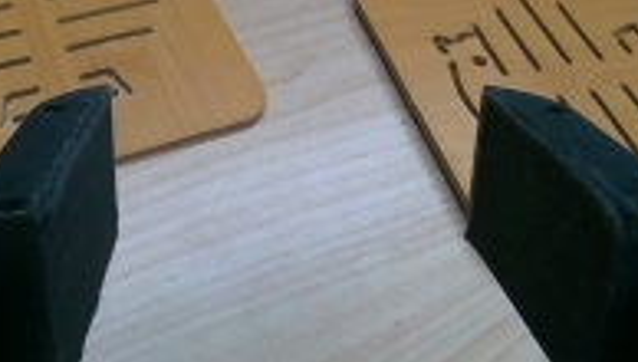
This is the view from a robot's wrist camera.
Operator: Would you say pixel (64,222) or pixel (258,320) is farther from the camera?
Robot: pixel (258,320)
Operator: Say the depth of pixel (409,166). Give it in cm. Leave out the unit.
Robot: 26.2
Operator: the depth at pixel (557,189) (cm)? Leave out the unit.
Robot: 8.6
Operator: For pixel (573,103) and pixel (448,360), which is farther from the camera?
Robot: pixel (573,103)
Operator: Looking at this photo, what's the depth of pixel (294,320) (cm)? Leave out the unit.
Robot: 22.1
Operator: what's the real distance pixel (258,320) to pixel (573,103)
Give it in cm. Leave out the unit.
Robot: 15.1
